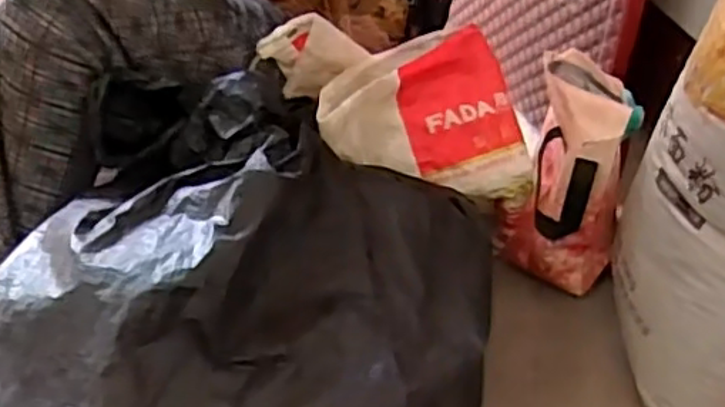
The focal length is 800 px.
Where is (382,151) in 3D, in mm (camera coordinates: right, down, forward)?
(24, -62, 949)

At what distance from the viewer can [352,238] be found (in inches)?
30.39

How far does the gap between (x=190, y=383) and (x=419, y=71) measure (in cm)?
46.4

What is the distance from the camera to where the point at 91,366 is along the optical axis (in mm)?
594

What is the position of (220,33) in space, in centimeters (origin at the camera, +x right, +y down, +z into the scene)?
(-16.1, -19.3, 90.4)

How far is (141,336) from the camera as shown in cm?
60.1

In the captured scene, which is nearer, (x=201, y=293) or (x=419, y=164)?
(x=201, y=293)

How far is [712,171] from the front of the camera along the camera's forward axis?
744 mm

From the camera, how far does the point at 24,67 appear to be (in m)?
0.789

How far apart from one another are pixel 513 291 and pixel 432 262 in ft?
1.102

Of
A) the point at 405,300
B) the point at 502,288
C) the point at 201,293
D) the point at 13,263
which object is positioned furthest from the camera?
the point at 502,288

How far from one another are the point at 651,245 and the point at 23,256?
62.1 centimetres

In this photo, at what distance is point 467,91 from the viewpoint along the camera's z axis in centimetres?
95.3

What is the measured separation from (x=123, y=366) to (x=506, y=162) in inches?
20.46

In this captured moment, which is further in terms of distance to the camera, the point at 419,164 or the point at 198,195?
the point at 419,164

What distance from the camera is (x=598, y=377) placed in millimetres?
973

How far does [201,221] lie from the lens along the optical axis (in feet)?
2.175

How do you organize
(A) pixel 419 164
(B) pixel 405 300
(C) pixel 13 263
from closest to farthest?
(C) pixel 13 263 → (B) pixel 405 300 → (A) pixel 419 164

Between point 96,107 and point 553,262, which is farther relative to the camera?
point 553,262

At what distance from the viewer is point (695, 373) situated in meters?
0.834

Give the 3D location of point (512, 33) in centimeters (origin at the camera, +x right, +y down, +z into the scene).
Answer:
(25.1, -28.6, 133.5)

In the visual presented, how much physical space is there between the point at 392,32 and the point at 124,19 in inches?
13.50

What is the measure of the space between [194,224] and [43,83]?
0.265 meters
